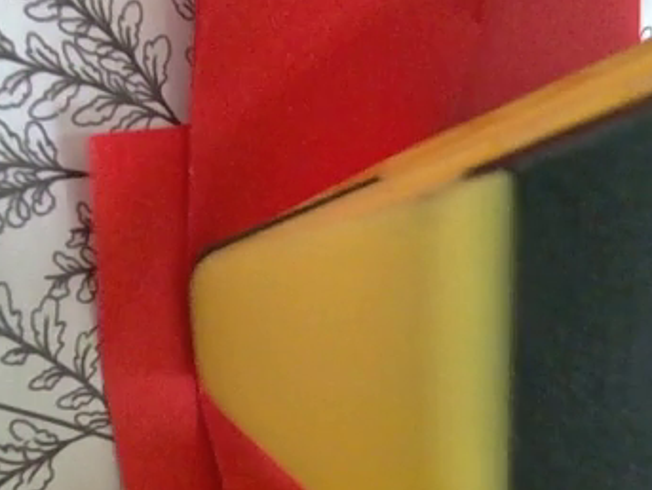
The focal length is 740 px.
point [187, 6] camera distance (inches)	3.1
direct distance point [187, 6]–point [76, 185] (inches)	0.9
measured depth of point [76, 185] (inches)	2.8
